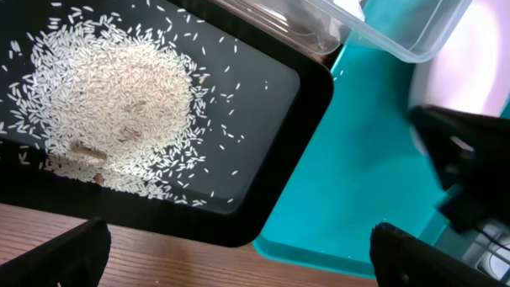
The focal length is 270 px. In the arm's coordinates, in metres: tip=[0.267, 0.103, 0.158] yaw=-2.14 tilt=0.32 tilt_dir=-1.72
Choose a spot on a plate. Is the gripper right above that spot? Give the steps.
Plate: pixel (476, 60)
Spot straight below the gripper: (187, 115)
Offset right in the picture ≈ 0.332 m
Offset up in the picture ≈ 0.049 m
Picture right, in the arm's axes = (cos(yaw), sin(yaw)) = (cos(-2.14), sin(-2.14)) = (-0.539, -0.842)
Picture up, in the arm's axes = (-sin(yaw), cos(yaw)) = (0.842, -0.539)
Move = offset right · picture right + offset up · picture up = 0.332 · (-0.539, -0.842) + 0.049 · (0.842, -0.539) = (-0.138, -0.306) m
New position = tip + move = (0.267, 0.103) + (-0.138, -0.306) = (0.129, -0.203) m
Length of the move = √((-0.138)² + (-0.306)²) = 0.336 m
Lined up (within 0.02 m)? 0.336 ≥ 0.02, so no
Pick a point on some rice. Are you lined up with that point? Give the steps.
Rice: pixel (115, 93)
Spot straight below the gripper: (187, 115)
Offset right in the picture ≈ -0.057 m
Offset up in the picture ≈ 0.023 m
Picture right, in the arm's axes = (cos(yaw), sin(yaw)) = (cos(-2.14), sin(-2.14)) = (-0.539, -0.842)
Picture up, in the arm's axes = (-sin(yaw), cos(yaw)) = (0.842, -0.539)
Move = offset right · picture right + offset up · picture up = -0.057 · (-0.539, -0.842) + 0.023 · (0.842, -0.539) = (0.050, 0.036) m
New position = tip + move = (0.267, 0.103) + (0.050, 0.036) = (0.317, 0.139) m
Length of the move = √(0.050² + 0.036²) = 0.062 m
Lined up (within 0.02 m)? 0.062 ≥ 0.02, so no
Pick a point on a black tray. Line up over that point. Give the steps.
Black tray: pixel (299, 93)
Spot straight below the gripper: (187, 115)
Offset right in the picture ≈ 0.108 m
Offset up in the picture ≈ 0.016 m
Picture right, in the arm's axes = (cos(yaw), sin(yaw)) = (cos(-2.14), sin(-2.14)) = (-0.539, -0.842)
Picture up, in the arm's axes = (-sin(yaw), cos(yaw)) = (0.842, -0.539)
Move = offset right · picture right + offset up · picture up = 0.108 · (-0.539, -0.842) + 0.016 · (0.842, -0.539) = (-0.045, -0.100) m
New position = tip + move = (0.267, 0.103) + (-0.045, -0.100) = (0.222, 0.003) m
Length of the move = √((-0.045)² + (-0.100)²) = 0.110 m
Lined up to begin with (within 0.02 m)? 0.110 ≥ 0.02, so no
